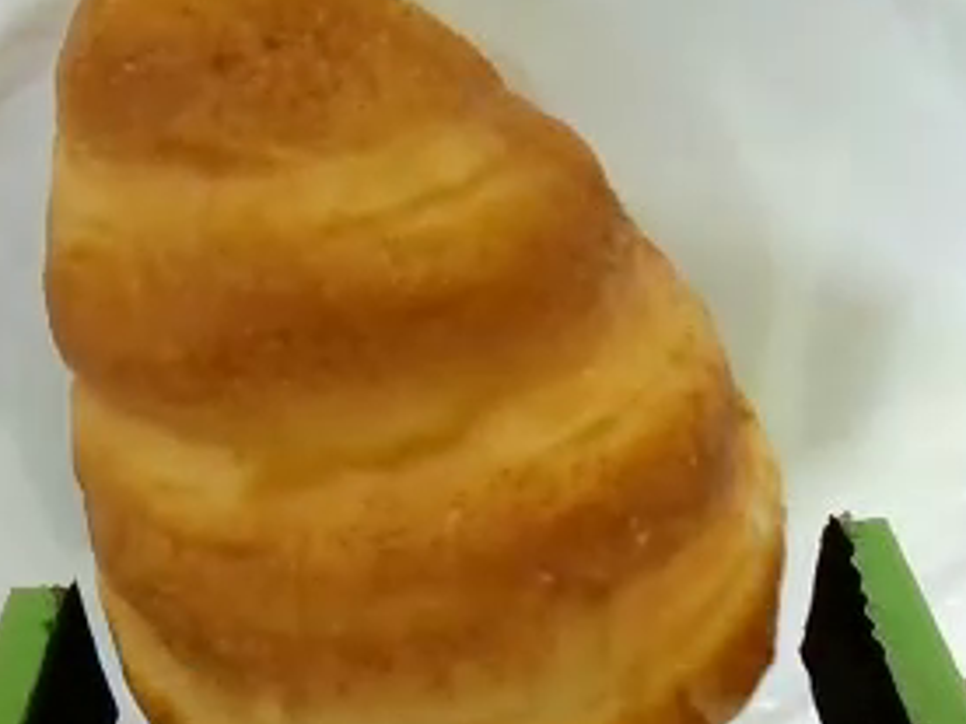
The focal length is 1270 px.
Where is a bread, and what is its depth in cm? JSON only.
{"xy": [428, 470], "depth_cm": 10.0}
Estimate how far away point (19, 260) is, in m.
0.127
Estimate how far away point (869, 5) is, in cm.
11.2
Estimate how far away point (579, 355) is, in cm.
10.3
